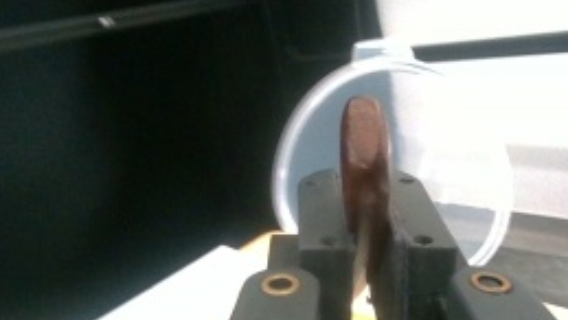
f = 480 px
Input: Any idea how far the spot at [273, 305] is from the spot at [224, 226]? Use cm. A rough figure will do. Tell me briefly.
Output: A string stretched from the spot at [273, 305] to the spot at [224, 226] would measure 150 cm.
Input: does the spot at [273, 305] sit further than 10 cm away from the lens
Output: no
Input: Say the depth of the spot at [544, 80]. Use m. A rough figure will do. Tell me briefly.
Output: The spot at [544, 80] is at a depth of 1.52 m.
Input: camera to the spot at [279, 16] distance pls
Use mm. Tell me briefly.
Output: The spot at [279, 16] sits 1530 mm from the camera.
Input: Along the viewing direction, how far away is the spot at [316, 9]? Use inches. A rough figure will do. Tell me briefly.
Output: The camera sees the spot at [316, 9] at a depth of 58 in.
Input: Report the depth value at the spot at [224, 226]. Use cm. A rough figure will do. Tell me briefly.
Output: Relative to the camera, the spot at [224, 226] sits at a depth of 154 cm.
